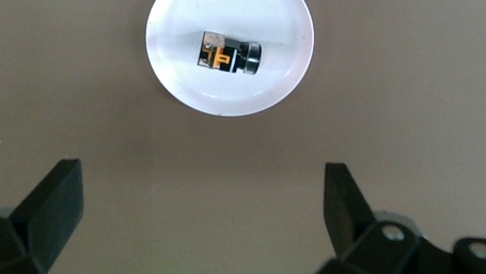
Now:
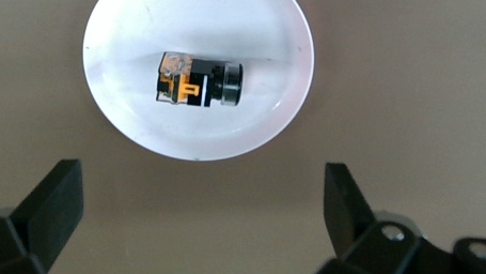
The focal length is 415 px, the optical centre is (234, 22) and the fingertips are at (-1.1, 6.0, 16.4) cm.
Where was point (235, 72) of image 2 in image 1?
[256, 49]
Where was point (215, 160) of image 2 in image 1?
[233, 116]
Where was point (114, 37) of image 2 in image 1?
[168, 17]
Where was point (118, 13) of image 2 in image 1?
out of view
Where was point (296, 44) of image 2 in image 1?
[301, 34]
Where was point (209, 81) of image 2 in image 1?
[237, 53]
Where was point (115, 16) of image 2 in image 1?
[171, 2]
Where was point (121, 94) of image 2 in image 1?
[168, 60]
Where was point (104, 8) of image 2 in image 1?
out of view
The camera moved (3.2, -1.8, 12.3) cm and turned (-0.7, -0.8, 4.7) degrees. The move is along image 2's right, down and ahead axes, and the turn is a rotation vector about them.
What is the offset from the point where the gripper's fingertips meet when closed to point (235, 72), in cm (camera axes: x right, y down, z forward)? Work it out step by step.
In image 1: (256, 49)
Lens distortion: small
Corrected for the turn = (256, 49) rotated by (0.7, 0.8, -4.7) degrees = (264, 42)
Shift in y = 42 - 72 = -30 px
Pixels from centre = 42 - 22 = 20 px
Depth = (focal length × move down - pixels from centre × move ahead) / shift = (415 × (-1.8) - 20 × 12.3) / (-30) = (-747 - 246) / (-30) = -993 / (-30) = 33.1 cm
Right of the camera = (x - centre x) × depth / focal length = (235 - 234) × 33.1 / 415 = 0.1 cm
Down from the camera = (y - centre y) × depth / focal length = (72 - 22) × 33.1 / 415 = 4.0 cm
Offset = (right, down, depth) - fingertips = (0.1, 4.0, 33.1) - (-1.1, 6.0, 16.4) = (1.2, -2.0, 16.7) cm
Would closing now pinch that exact spot? no
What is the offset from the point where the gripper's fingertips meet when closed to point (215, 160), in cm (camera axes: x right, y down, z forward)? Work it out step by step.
In image 1: (233, 116)
Lens distortion: small
Corrected for the turn = (233, 116) rotated by (0.7, 0.8, -4.7) degrees = (246, 110)
Shift in y = 110 - 160 = -50 px
Pixels from centre = 110 - 22 = 88 px
Depth = (focal length × move down - pixels from centre × move ahead) / shift = (415 × (-1.8) - 88 × 12.3) / (-50) = (-747 - 1082.4) / (-50) = -1829.4 / (-50) = 36.6 cm
Right of the camera = (x - centre x) × depth / focal length = (215 - 234) × 36.6 / 415 = -1.7 cm
Down from the camera = (y - centre y) × depth / focal length = (160 - 22) × 36.6 / 415 = 12.2 cm
Offset = (right, down, depth) - fingertips = (-1.7, 12.2, 36.6) - (-1.1, 6.0, 16.4) = (-0.6, 6.2, 20.2) cm
Would closing now pinch that exact spot? no
